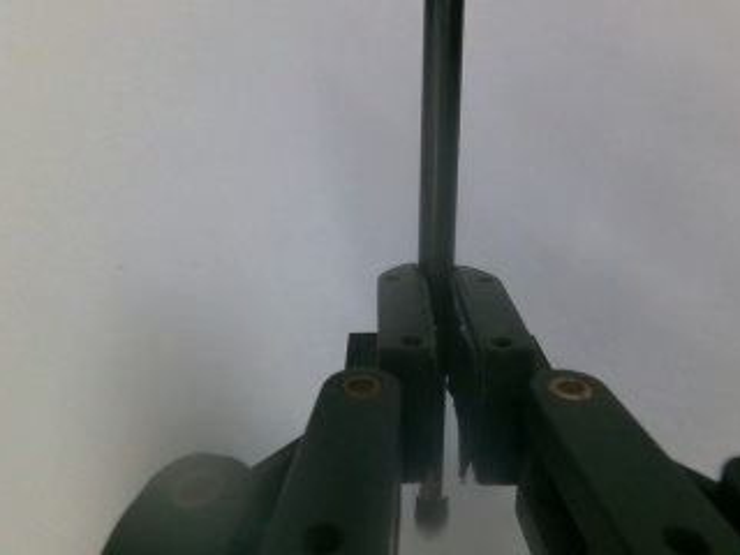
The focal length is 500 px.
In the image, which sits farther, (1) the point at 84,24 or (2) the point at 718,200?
(1) the point at 84,24

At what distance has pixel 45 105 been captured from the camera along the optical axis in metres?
0.196

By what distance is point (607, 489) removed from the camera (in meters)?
0.051

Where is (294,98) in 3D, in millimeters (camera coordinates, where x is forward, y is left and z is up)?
(182, 27, 65)

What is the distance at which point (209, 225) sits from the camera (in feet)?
0.568

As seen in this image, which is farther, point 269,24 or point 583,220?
point 269,24

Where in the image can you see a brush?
[438,139]

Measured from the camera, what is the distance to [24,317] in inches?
6.81

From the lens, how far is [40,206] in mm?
184

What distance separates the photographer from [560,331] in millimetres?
147

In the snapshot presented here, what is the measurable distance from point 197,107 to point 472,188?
105mm

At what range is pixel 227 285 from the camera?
0.166m

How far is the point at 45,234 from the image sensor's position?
7.11 inches

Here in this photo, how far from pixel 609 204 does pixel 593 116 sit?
0.032 meters

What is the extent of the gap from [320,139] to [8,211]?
0.382ft

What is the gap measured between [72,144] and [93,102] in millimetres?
18

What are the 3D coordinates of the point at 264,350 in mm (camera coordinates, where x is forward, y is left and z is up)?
(158, 33, -23)

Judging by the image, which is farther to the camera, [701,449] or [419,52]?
[419,52]
